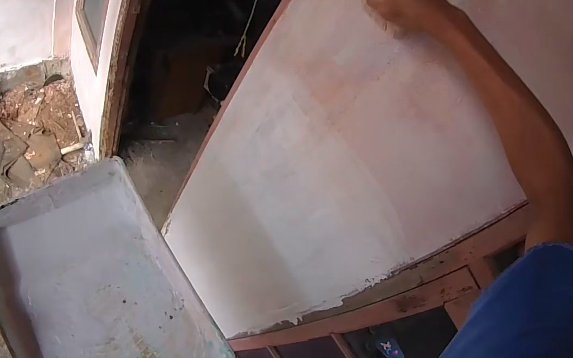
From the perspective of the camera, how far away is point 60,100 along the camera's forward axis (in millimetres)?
2022

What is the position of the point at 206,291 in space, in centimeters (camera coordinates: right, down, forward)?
(-30.2, 43.6, 121.0)

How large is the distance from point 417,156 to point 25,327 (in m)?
0.627

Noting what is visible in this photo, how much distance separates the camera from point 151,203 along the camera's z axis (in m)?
2.275

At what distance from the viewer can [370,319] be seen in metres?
0.653

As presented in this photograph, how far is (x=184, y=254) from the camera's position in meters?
1.243

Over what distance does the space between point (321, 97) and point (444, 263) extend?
0.361 meters

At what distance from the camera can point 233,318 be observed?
113.2cm

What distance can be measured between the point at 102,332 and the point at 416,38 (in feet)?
1.971

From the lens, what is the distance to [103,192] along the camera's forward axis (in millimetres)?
479

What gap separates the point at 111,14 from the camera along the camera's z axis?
116.6 cm

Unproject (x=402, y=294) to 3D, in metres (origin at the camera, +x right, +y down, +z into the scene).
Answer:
(0.219, 0.217, 0.575)

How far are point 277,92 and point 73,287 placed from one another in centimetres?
51.0

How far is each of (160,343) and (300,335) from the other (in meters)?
0.546

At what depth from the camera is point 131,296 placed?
0.416 m

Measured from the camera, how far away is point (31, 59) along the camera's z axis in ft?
5.713

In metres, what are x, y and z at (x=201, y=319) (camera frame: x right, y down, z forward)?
(-0.120, 0.203, 0.440)
